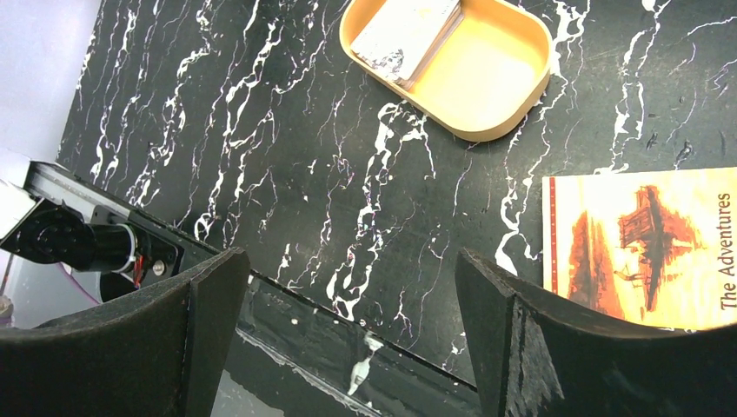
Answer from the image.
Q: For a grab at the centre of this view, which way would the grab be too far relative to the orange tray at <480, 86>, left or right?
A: Left
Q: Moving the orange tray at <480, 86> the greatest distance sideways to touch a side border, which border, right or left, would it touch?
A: Left
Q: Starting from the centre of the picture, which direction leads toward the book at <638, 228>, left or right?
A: Right
